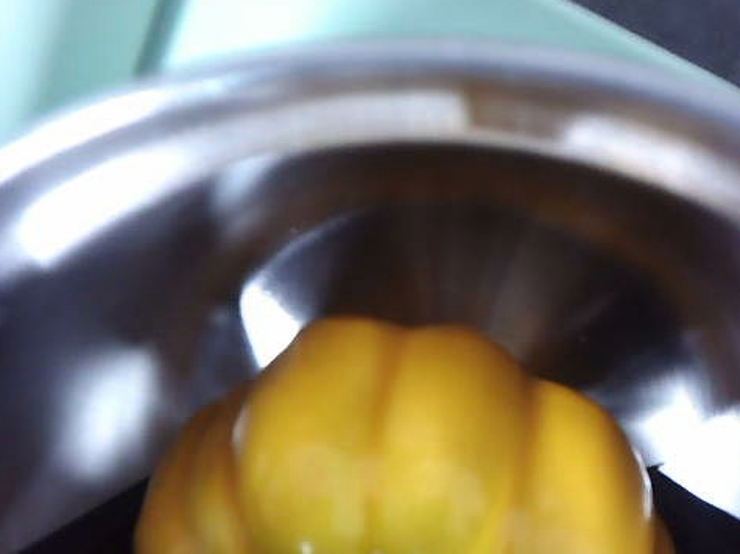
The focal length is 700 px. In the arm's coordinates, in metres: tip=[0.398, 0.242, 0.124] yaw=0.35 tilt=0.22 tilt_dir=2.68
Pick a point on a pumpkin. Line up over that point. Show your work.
Pumpkin: at (405, 532)
Going straight down, the gripper lands at: (407, 496)
Error right in the picture ≈ 0.006 m
Error up in the picture ≈ 0.019 m (as if seen from straight overhead; perspective puts the point's pixel below the landing spot)
Picture right, in the arm's axes = (cos(yaw), sin(yaw)) = (cos(0.35), sin(0.35)) = (0.939, 0.343)
Picture up, in the arm's axes = (-sin(yaw), cos(yaw)) = (-0.343, 0.939)
Move = error right × picture right + error up × picture up = 0.006 × (0.939, 0.343) + 0.019 × (-0.343, 0.939) = (-0.001, 0.020) m
New position = tip + move = (0.398, 0.242) + (-0.001, 0.020) = (0.397, 0.262) m
Length of the move = √((-0.001)² + 0.020²) = 0.02002 m
Already lined up (within 0.02 m)? 0.02002 ≥ 0.02, so no
